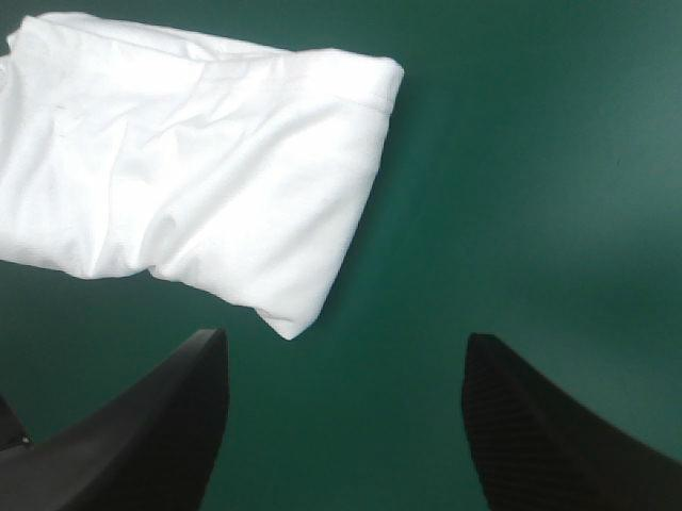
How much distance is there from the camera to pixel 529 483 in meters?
0.085

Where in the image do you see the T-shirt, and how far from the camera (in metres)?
(193, 160), 0.273 metres

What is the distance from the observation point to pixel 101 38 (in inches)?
12.80

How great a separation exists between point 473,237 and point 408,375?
0.243 ft

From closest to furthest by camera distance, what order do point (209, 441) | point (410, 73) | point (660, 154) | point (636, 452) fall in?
point (636, 452) → point (209, 441) → point (660, 154) → point (410, 73)

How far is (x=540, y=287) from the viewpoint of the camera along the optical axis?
224 millimetres

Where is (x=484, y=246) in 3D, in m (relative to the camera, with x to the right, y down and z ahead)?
(0.065, 0.007, 0.237)

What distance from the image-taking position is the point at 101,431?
0.254ft

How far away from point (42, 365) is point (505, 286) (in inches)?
14.50

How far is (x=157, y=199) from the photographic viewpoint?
0.282m

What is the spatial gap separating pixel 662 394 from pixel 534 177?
0.097 metres

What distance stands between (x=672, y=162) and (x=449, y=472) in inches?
6.41

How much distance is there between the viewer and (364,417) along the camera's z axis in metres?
0.268

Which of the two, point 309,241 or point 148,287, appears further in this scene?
point 148,287

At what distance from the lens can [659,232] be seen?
8.01 inches

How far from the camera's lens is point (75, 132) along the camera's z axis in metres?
0.320

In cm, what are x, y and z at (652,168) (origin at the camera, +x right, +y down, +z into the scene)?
(12.1, -2.4, 20.5)

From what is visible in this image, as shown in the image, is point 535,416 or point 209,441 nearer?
point 535,416
